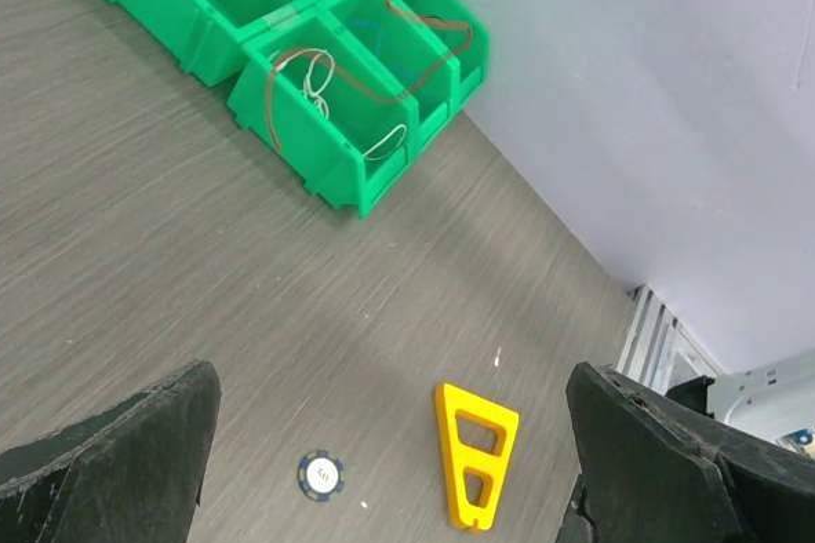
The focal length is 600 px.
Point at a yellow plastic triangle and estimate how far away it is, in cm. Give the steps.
Location: (464, 459)
Edges: (477, 396), (477, 529)
Span in pixels = 529 − 396 = 133 px
Actual span ≈ 12.4 cm
Depth = focal length × actual span ÷ span in pixels = 600 × 12.4 ÷ 133 = 55.9 cm
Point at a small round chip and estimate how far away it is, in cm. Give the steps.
Location: (322, 470)
Edges: (321, 449), (321, 500)
Span in pixels = 500 − 449 = 51 px
Actual span ≈ 3.9 cm
Depth = focal length × actual span ÷ span in pixels = 600 × 3.9 ÷ 51 = 45.9 cm
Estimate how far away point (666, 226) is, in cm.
84.0
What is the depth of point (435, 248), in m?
0.667
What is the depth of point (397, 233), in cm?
64.3
